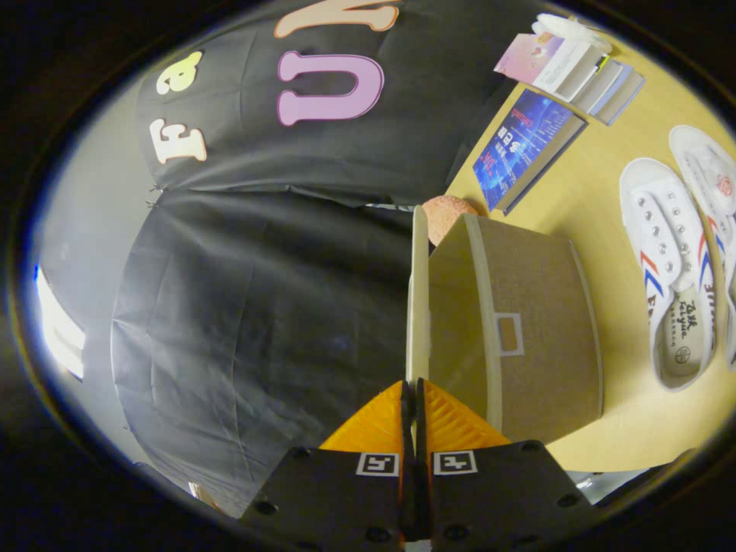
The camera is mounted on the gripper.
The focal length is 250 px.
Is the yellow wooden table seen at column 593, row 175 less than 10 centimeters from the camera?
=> nope
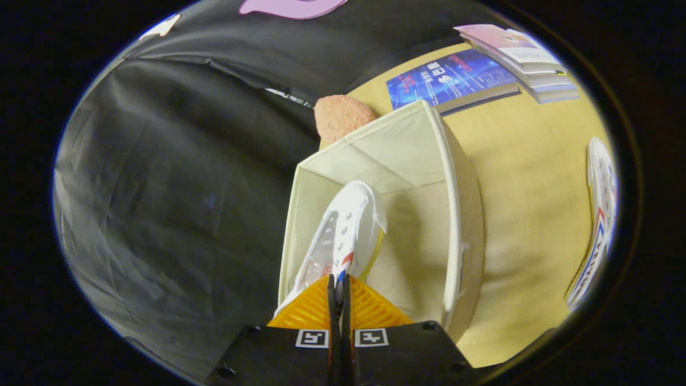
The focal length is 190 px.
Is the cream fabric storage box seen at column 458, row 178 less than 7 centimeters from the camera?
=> nope
